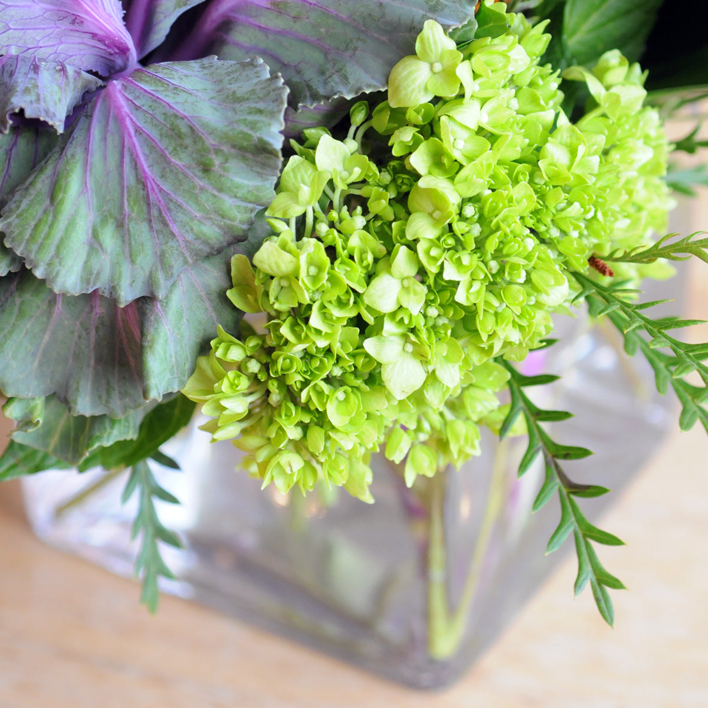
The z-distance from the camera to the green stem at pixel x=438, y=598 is 12.8 in.
